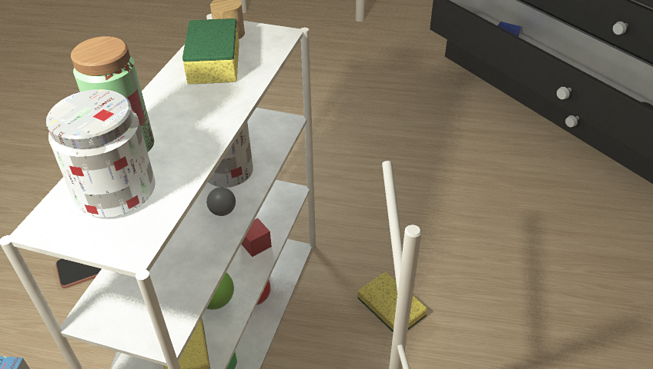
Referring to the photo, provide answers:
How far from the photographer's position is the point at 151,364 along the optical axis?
0.866m

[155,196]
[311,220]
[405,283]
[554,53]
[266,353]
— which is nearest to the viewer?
[155,196]

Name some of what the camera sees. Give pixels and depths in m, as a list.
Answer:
- sponge (211, 51): 0.788 m
- jar (101, 152): 0.570 m

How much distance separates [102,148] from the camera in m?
0.571

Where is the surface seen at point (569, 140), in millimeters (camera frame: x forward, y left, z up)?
(1484, -587, 107)

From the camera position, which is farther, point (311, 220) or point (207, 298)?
point (311, 220)

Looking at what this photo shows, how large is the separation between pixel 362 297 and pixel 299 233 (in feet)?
0.706

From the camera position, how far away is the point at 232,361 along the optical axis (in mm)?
1020

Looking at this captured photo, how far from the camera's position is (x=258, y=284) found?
966mm

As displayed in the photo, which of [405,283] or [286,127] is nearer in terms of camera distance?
[405,283]

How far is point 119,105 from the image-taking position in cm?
59.1

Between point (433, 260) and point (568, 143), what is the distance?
0.516m

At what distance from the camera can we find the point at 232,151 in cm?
84.9

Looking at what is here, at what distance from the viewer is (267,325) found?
1.100 meters

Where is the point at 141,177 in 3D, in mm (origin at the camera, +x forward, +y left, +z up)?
(620, 187, 7)

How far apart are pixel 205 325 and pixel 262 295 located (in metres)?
0.200

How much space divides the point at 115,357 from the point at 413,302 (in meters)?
0.526

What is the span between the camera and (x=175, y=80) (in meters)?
0.815
